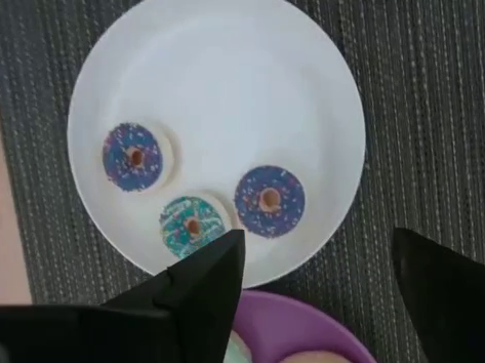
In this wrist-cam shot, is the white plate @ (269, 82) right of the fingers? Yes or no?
No
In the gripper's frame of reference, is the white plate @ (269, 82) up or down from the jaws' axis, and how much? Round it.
Up 0.05 m
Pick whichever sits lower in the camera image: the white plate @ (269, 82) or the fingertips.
The fingertips
